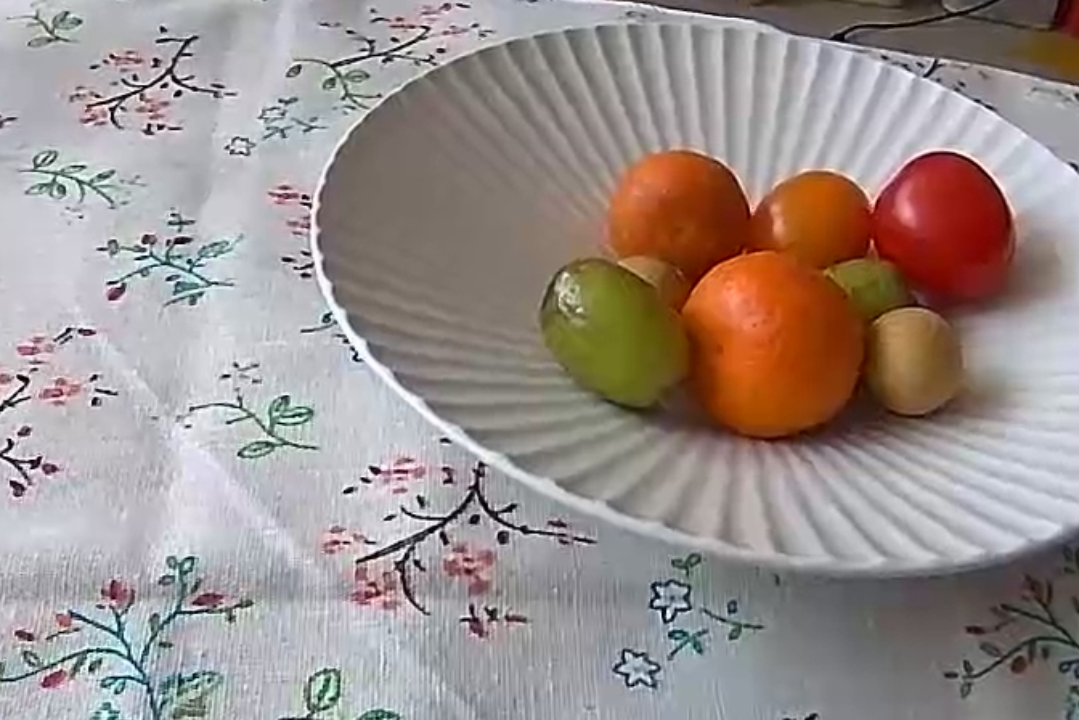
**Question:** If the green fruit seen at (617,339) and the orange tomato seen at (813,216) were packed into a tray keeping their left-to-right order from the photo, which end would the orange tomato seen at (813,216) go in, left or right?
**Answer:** right

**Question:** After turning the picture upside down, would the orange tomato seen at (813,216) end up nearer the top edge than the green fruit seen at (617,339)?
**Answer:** no

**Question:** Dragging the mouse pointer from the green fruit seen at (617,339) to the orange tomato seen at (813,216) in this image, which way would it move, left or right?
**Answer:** right

